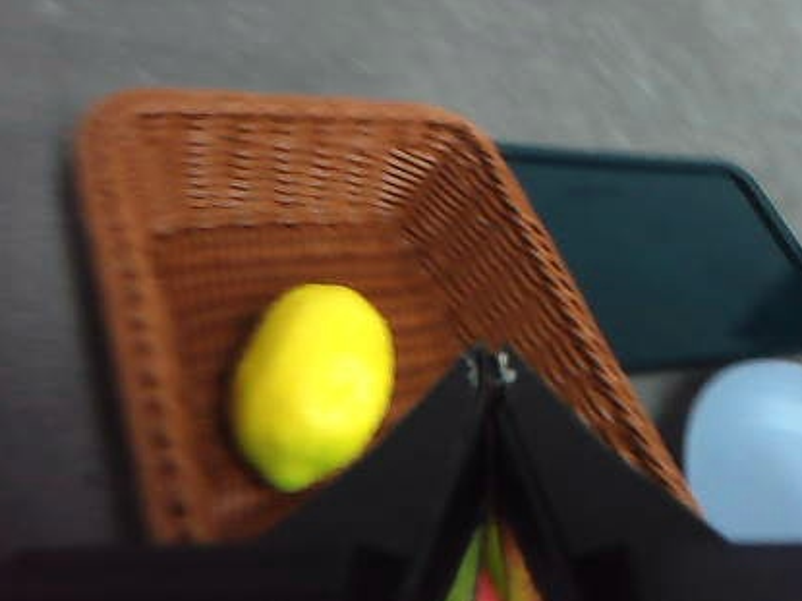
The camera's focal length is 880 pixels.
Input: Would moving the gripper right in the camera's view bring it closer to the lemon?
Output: no
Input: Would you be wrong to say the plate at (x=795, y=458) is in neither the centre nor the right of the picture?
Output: yes
